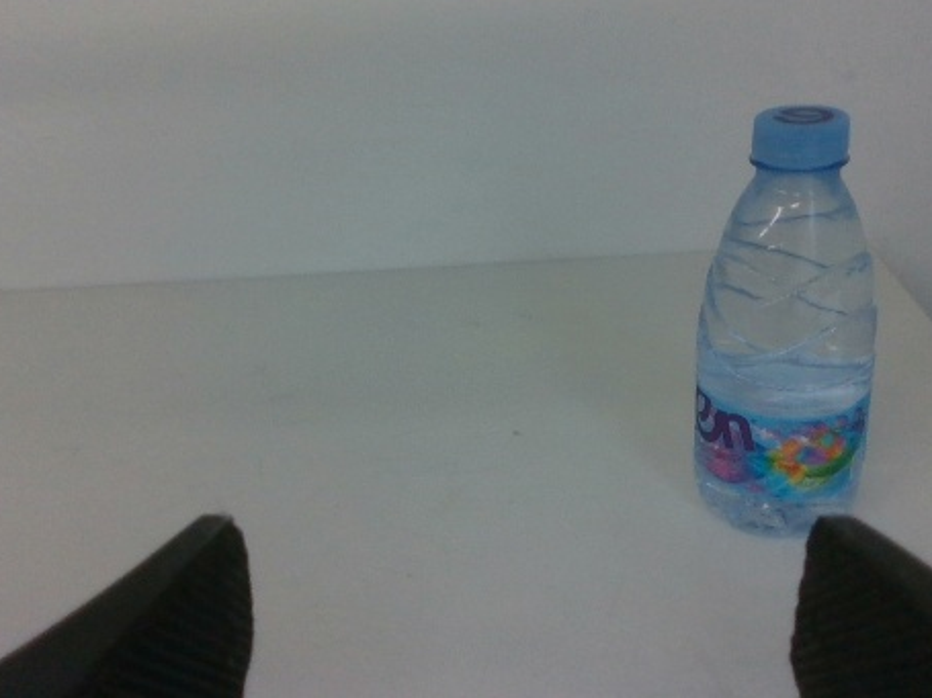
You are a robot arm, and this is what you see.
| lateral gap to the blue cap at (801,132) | Right: 4.0 inches. |
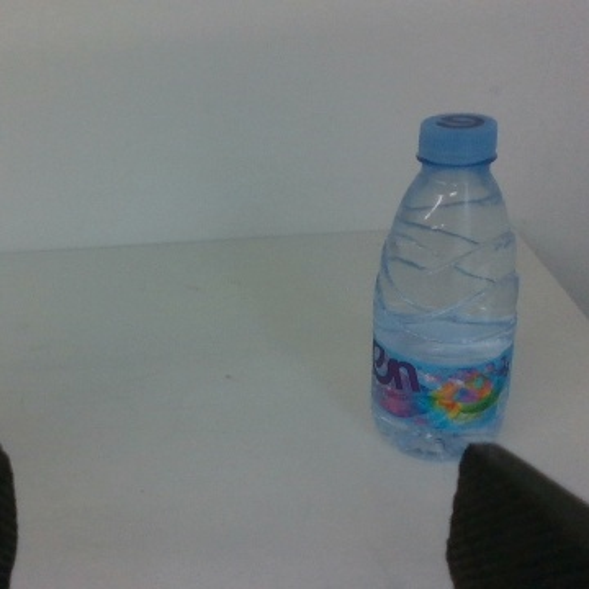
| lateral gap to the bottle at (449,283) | Right: 4.2 inches. |
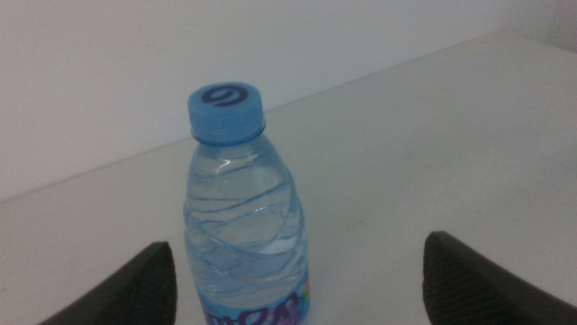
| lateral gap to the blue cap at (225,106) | Left: 1.2 inches. |
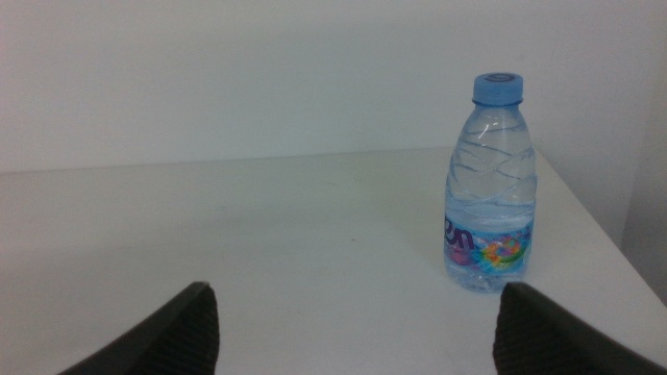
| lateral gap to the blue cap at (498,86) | Right: 4.0 inches. |
